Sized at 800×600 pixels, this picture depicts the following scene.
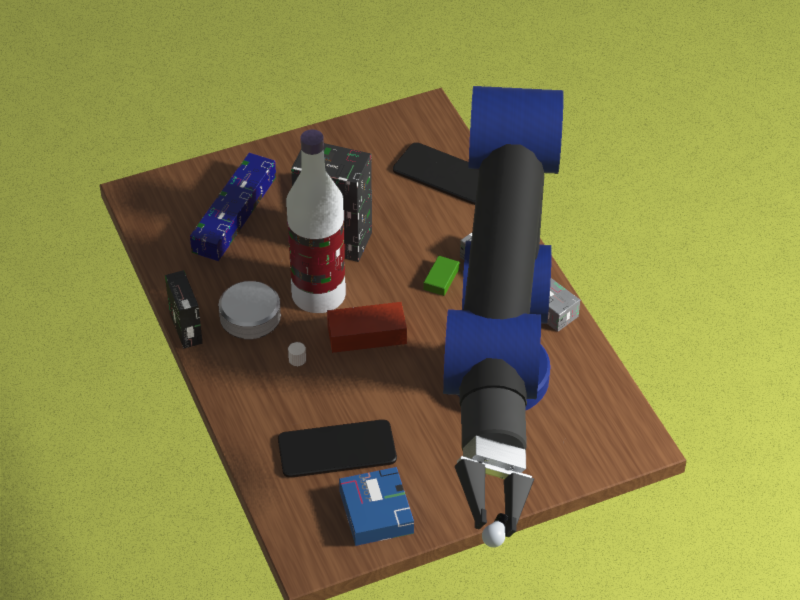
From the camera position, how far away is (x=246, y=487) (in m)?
2.474

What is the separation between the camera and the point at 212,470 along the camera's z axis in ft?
11.917

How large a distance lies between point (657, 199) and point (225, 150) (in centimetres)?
147.7

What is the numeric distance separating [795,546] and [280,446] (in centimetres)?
137.0

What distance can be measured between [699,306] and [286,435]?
1.601 metres

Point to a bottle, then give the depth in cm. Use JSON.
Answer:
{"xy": [316, 232], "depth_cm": 255.6}

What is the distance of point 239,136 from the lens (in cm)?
425.4

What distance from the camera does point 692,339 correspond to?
3.857 meters

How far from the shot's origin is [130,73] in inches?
173.04

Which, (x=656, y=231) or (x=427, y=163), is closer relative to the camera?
(x=427, y=163)

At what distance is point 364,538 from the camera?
2.405 meters

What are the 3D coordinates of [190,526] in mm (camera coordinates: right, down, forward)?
(-389, 421, 3545)

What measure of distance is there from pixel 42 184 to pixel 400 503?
196.3 centimetres

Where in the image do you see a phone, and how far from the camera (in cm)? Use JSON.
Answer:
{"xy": [336, 448], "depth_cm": 250.7}

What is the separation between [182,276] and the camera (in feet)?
8.574

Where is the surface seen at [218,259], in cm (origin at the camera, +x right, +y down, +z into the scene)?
(-26.1, -5.8, 274.0)

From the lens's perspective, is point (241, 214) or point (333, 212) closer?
point (333, 212)

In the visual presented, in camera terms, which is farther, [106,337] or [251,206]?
[106,337]

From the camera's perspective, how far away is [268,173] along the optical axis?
2.822 metres
